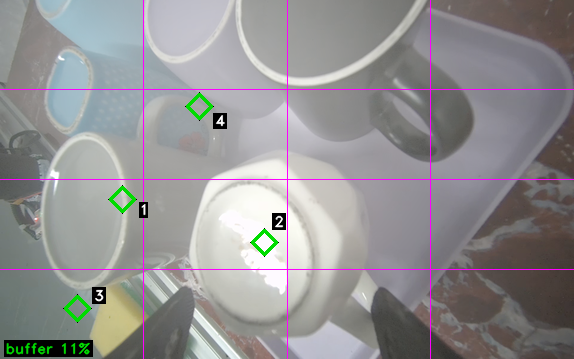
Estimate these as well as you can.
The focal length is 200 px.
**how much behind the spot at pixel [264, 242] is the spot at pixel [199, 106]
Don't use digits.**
Ninety-six millimetres

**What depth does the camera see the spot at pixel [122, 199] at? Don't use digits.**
Ninety-one millimetres

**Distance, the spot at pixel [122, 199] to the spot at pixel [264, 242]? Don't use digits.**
Seventy-one millimetres

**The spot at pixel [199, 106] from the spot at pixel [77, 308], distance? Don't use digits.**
Three hundred forty-five millimetres

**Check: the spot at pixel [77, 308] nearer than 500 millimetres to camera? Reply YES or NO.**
YES

